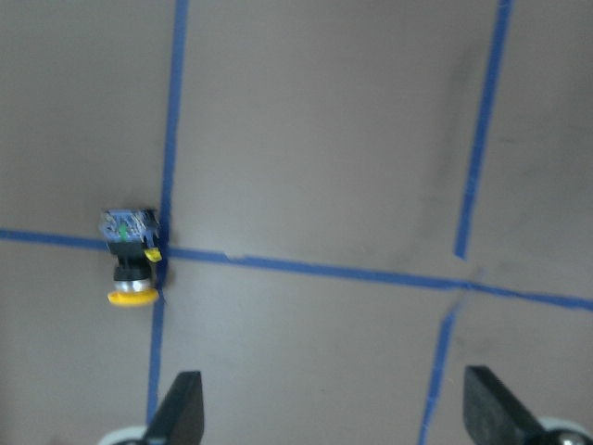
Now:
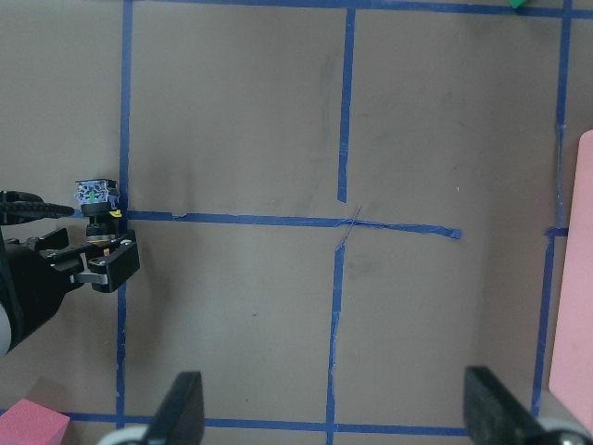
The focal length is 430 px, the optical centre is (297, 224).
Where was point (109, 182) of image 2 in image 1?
[147, 212]
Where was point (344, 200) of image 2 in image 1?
[462, 256]
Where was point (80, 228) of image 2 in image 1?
[105, 267]
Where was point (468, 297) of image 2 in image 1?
out of view
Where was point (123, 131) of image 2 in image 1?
[166, 139]
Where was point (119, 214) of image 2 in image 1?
[157, 256]
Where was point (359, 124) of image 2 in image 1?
[497, 152]
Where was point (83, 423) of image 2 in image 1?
out of view
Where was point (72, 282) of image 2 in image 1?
moved
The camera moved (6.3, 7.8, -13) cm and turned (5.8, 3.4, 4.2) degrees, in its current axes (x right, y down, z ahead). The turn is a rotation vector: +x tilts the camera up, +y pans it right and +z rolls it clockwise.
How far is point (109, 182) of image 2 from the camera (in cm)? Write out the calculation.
Same point in image 1: (147, 212)
Lens distortion: small
Corrected for the turn = (147, 212) rotated by (-5.8, -3.4, -4.2) degrees = (118, 268)
Parallax in y = 268 - 182 = 86 px
Pixels from centre = 268 - 224 = 44 px
Depth = (focal length · move down - pixels from centre · move ahead) / parallax = (430 · 7.8 - 44 · (-13)) / 86 = (3354 - (-572)) / 86 = 3926 / 86 = 45.7 cm
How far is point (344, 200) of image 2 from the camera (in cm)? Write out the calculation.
Same point in image 1: (462, 256)
Lens distortion: small
Corrected for the turn = (462, 256) rotated by (-5.8, -3.4, -4.2) degrees = (438, 288)
Parallax in x = 438 - 344 = 94 px
Pixels from centre = 438 - 297 = 141 px
Depth = (focal length · move right - pixels from centre · move ahead) / parallax = (430 · 6.3 - 141 · (-13)) / 94 = (2709 - (-1833)) / 94 = 4542 / 94 = 48.3 cm
